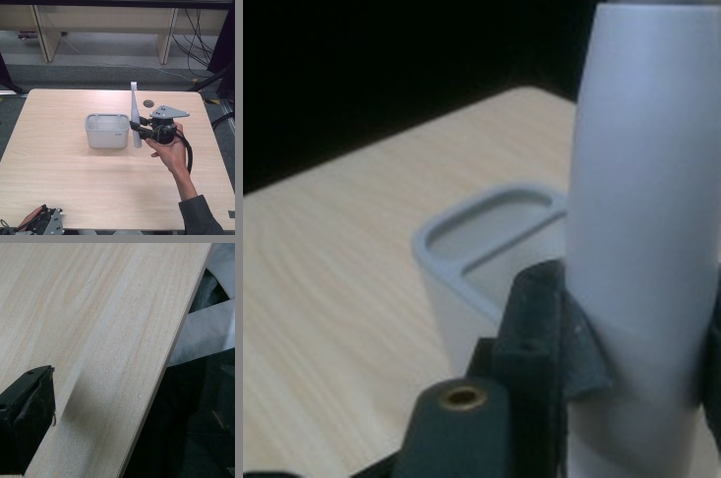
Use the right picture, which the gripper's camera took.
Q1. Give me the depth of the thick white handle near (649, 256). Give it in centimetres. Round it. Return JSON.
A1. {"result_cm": 8}

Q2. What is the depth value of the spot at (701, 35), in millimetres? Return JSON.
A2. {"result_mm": 76}

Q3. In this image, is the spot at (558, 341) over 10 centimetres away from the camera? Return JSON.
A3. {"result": false}

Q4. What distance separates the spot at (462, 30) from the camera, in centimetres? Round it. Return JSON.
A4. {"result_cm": 116}

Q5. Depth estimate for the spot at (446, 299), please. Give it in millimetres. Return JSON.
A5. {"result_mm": 245}

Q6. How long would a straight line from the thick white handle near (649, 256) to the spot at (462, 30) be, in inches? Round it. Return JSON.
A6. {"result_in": 46}

